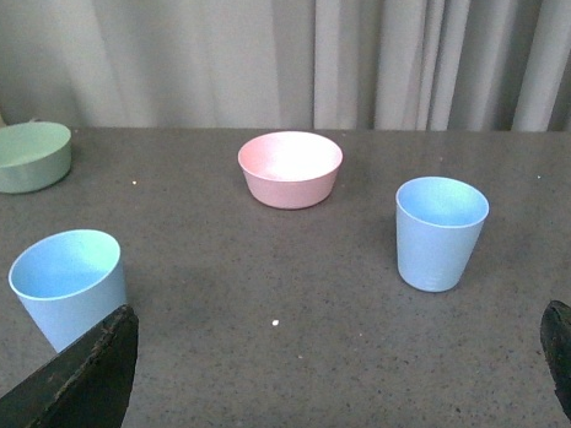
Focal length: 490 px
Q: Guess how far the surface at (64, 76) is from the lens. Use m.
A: Close to 0.738 m.
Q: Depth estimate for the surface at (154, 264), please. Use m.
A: Around 0.478 m.
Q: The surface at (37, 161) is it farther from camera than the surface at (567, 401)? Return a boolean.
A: true
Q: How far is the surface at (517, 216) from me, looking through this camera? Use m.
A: It's 0.535 m away.
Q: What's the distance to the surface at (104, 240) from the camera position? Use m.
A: I'd estimate 0.387 m.
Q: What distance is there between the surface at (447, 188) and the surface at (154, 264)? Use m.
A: Around 0.287 m.
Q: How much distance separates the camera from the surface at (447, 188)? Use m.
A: The surface at (447, 188) sits about 0.441 m away.
